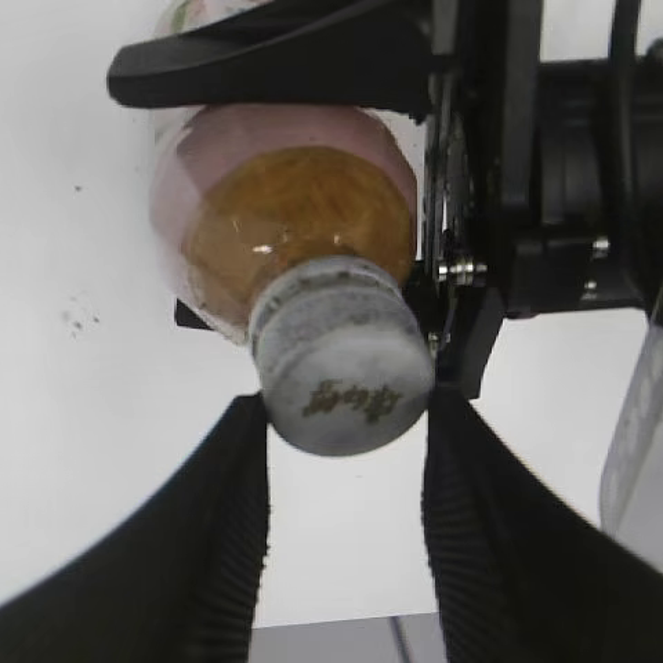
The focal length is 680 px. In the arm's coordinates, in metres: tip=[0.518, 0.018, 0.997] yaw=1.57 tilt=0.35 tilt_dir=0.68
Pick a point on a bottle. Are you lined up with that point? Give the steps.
Bottle: pixel (285, 203)
Where the gripper would land: (350, 448)
Gap right in the image ≈ -0.003 m
Gap up in the image ≈ 0.025 m
Image right, in the arm's axes = (cos(yaw), sin(yaw)) = (cos(1.57), sin(1.57)) = (0.001, 1.000)
Image up, in the arm's axes = (-sin(yaw), cos(yaw)) = (-1.000, 0.001)
Move = gap right * image right + gap up * image up = -0.003 * (0.001, 1.000) + 0.025 * (-1.000, 0.001) = (-0.025, -0.003) m
Target = tip + move = (0.518, 0.018) + (-0.025, -0.003) = (0.493, 0.015) m
Length of the move = sqrt((-0.025)^2 + (-0.003)^2) = 0.025 m
Lined up (within 0.02 m)? 0.025 >= 0.02, so no
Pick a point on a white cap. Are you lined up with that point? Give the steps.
White cap: pixel (336, 344)
Where the gripper would land: (350, 448)
Gap right in the image ≈ -0.001 m
Gap up in the image ≈ 0.021 m
Image right, in the arm's axes = (cos(yaw), sin(yaw)) = (cos(1.57), sin(1.57)) = (0.001, 1.000)
Image up, in the arm's axes = (-sin(yaw), cos(yaw)) = (-1.000, 0.001)
Move = gap right * image right + gap up * image up = -0.001 * (0.001, 1.000) + 0.021 * (-1.000, 0.001) = (-0.021, -0.001) m
Target = tip + move = (0.518, 0.018) + (-0.021, -0.001) = (0.497, 0.017) m
Length of the move = sqrt((-0.021)^2 + (-0.001)^2) = 0.021 m
Lined up (within 0.02 m)? 0.021 >= 0.02, so no
